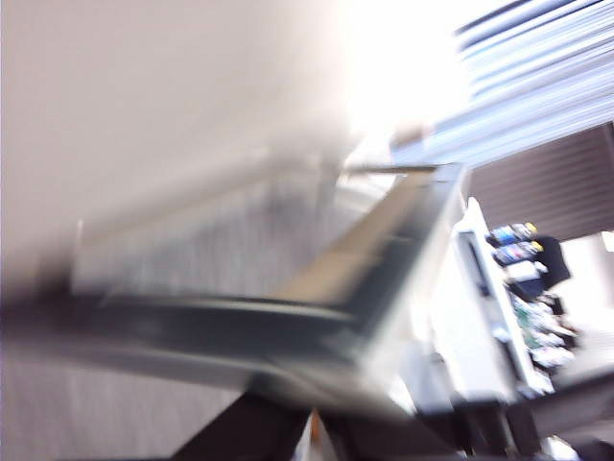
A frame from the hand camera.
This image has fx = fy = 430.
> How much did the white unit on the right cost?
The photo can't tell us that
> Give the depth of the point at [384, 250] relative to the camera.
Roughly 5.6 inches
> When you look at this photo, can you tell me which of the two, pixel [4, 295] or pixel [135, 335], is positioned farther away from the camera that took it?
Pixel [4, 295]
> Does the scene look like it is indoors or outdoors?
Indoors
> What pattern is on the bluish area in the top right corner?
Parallel stripes, like slats
